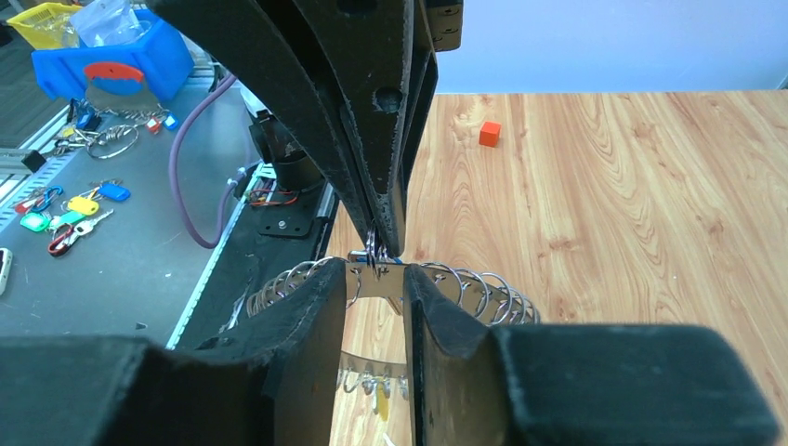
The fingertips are 10.6 inches off the table.
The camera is 15.5 inches above the table.
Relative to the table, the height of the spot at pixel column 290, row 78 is 13.6 inches.
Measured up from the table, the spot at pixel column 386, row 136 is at 12.7 inches.
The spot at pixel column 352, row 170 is 12.1 inches above the table.
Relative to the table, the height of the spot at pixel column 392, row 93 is 13.2 inches.
